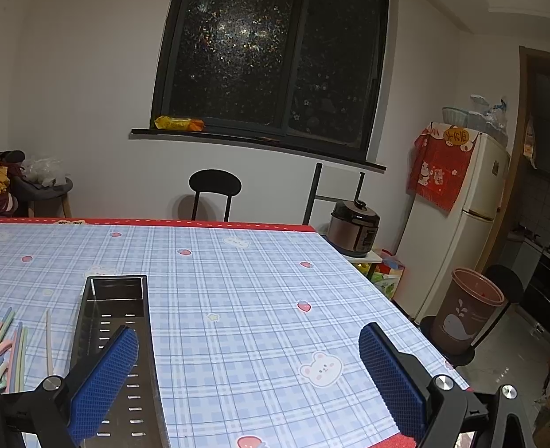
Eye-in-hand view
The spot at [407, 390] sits 0.065 m from the camera.
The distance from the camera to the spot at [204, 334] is 0.346 m.
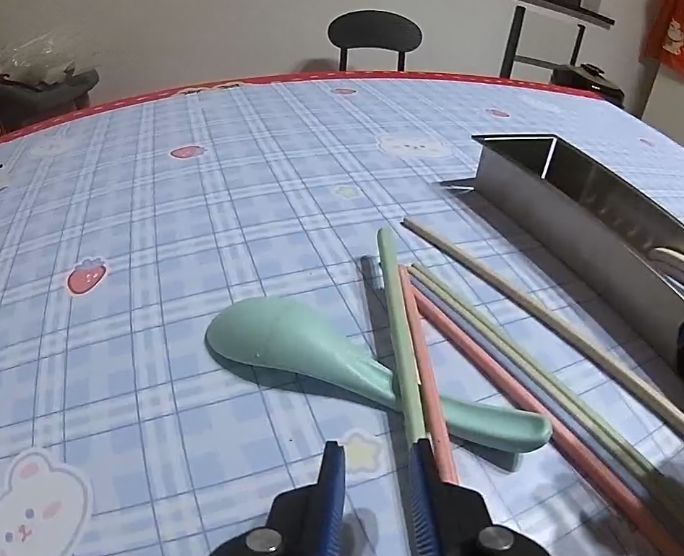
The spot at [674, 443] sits 0.155 m from the camera.
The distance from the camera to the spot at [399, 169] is 0.332 m.
